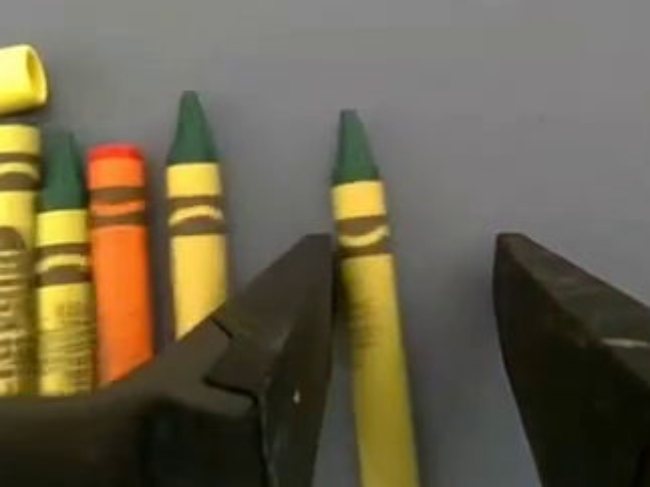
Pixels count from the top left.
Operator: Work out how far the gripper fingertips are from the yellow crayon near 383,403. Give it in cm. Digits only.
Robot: 2.2
